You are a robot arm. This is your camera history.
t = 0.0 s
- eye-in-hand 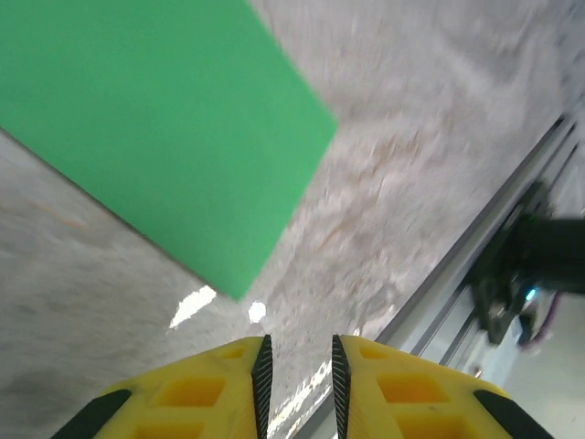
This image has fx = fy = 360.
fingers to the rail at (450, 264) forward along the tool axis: 14.3 cm
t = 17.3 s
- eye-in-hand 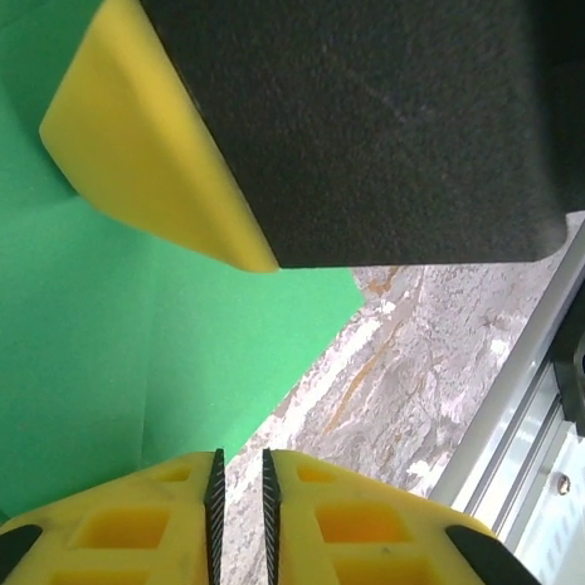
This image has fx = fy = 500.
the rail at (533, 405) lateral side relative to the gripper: Right
